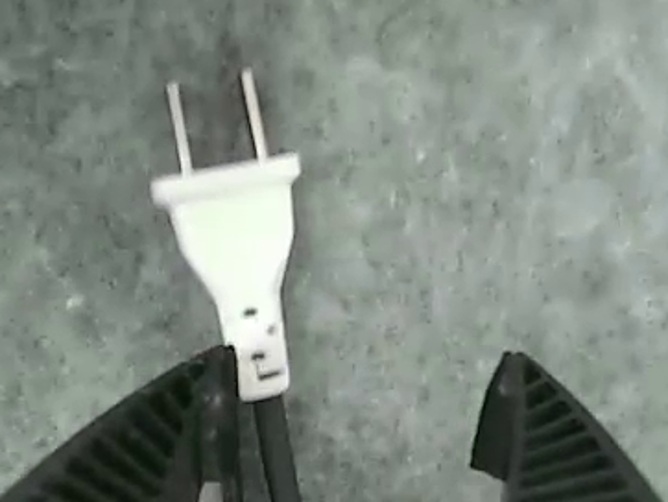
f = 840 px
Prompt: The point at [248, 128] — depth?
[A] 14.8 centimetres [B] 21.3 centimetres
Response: A

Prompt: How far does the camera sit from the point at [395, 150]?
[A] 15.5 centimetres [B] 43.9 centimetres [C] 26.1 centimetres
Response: A

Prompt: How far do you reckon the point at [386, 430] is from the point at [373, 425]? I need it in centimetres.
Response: 0.3 centimetres

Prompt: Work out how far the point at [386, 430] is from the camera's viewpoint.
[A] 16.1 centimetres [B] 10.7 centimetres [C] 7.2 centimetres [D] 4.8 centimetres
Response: A

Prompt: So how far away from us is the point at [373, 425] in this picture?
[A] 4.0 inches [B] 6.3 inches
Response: B

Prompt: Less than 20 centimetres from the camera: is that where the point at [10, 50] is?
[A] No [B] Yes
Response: B

